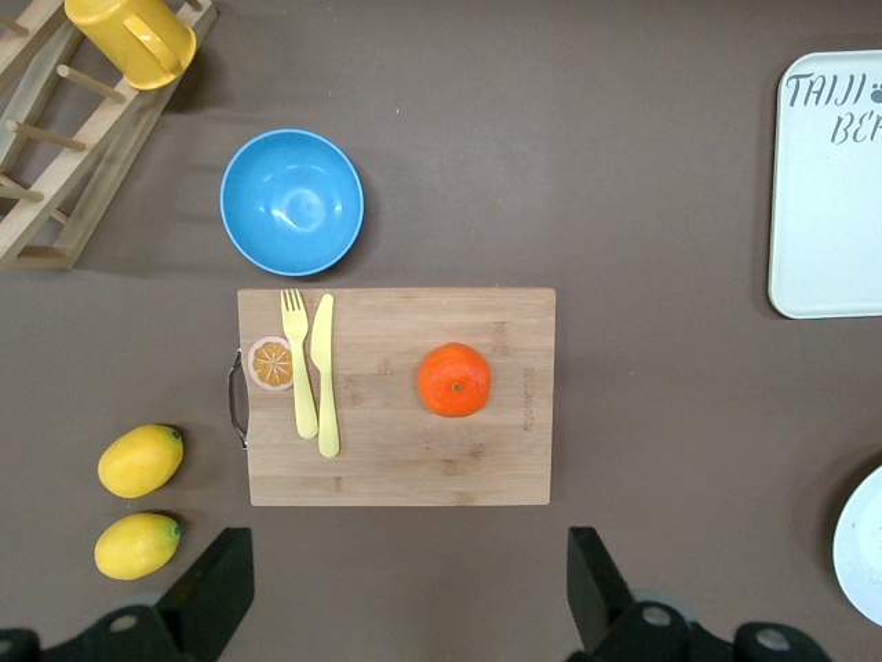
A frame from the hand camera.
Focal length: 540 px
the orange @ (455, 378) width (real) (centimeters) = 7.0
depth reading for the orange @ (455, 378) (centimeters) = 50.2
